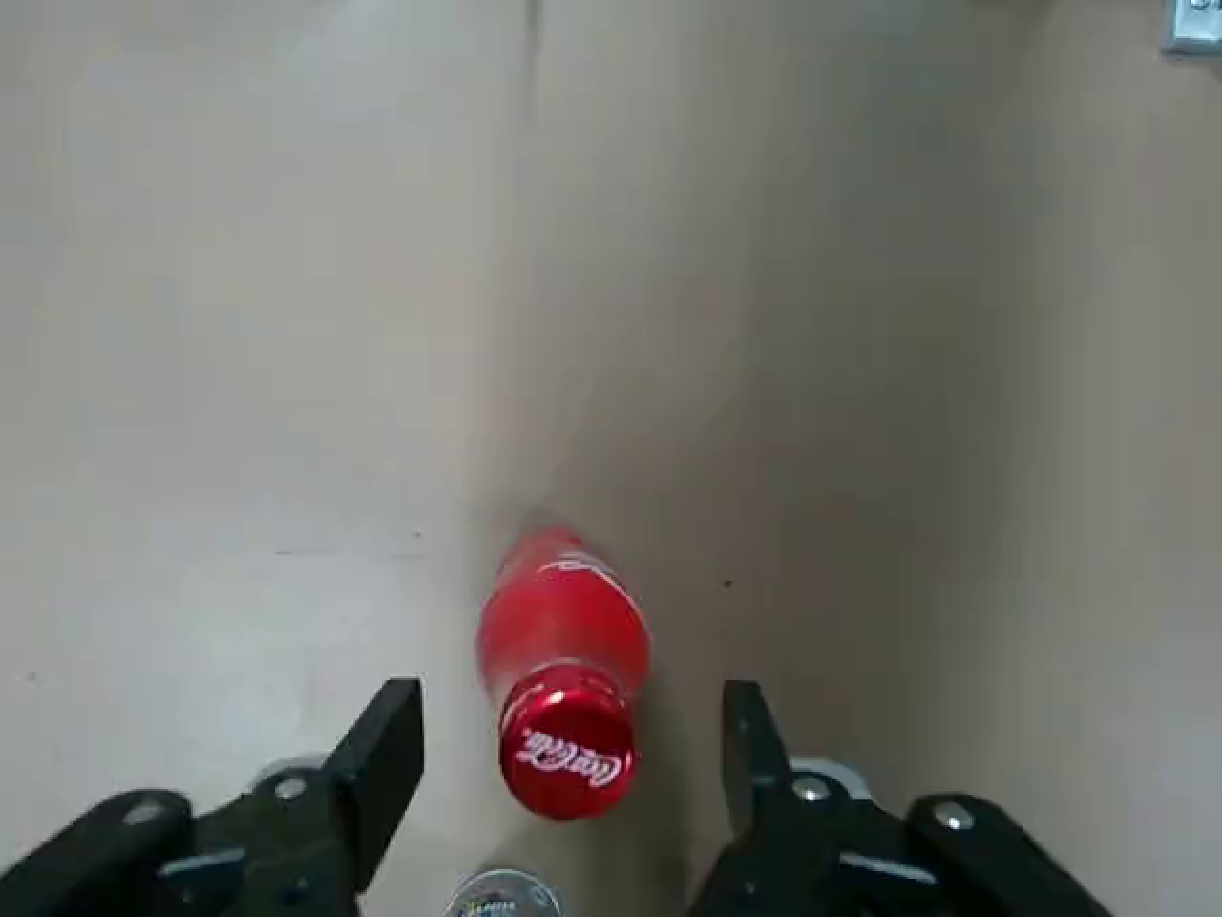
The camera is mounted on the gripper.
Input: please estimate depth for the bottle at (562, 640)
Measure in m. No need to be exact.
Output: 0.17 metres or so.
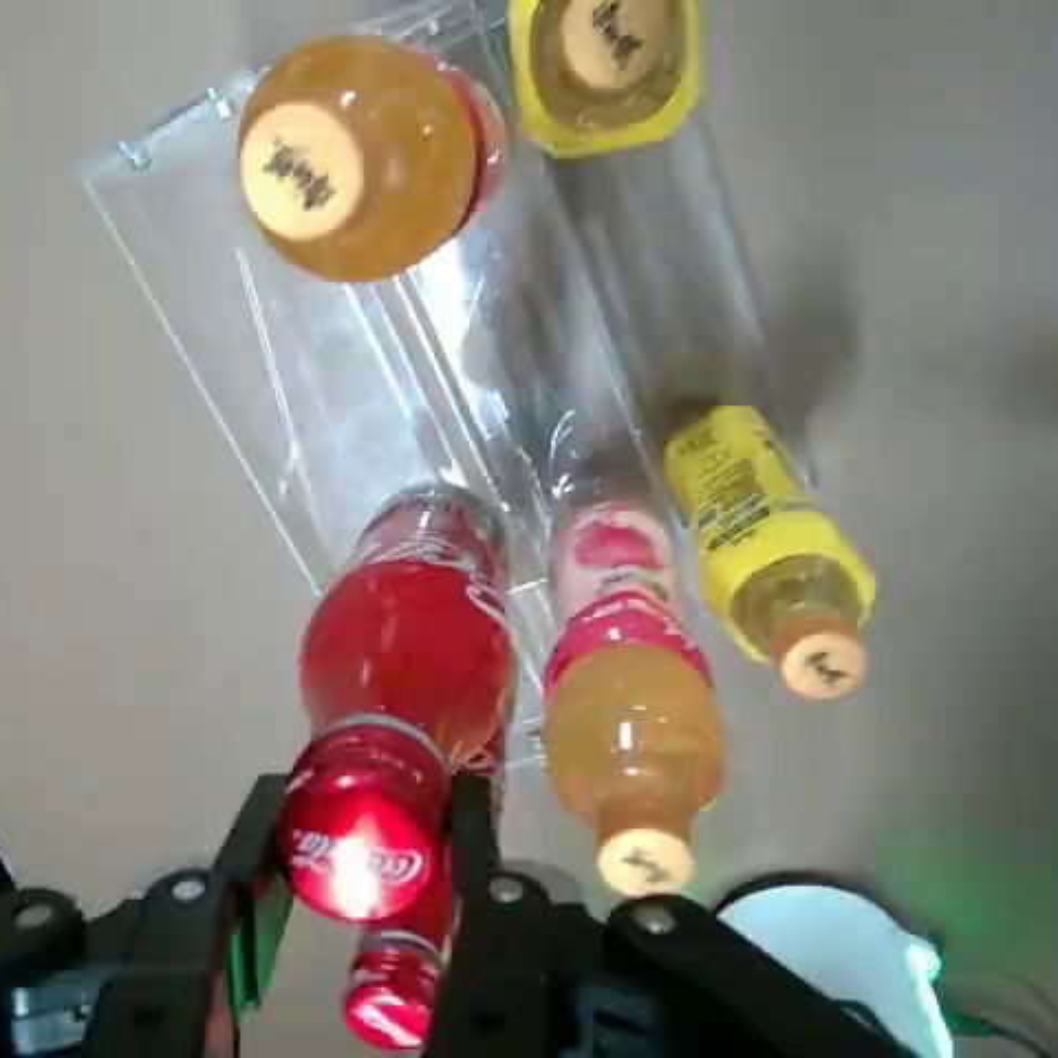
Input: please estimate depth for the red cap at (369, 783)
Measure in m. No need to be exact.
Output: 0.13 metres or so.
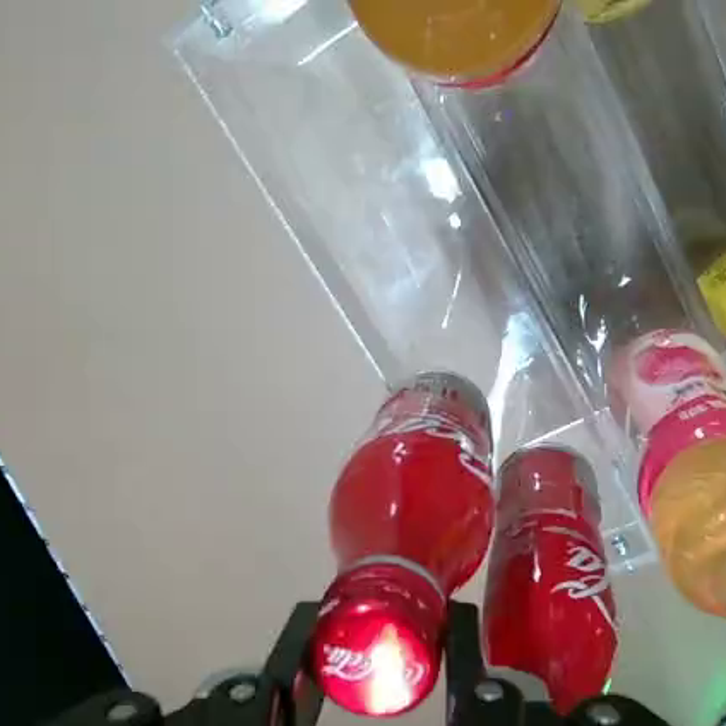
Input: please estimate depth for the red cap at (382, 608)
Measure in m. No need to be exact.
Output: 0.13 metres or so.
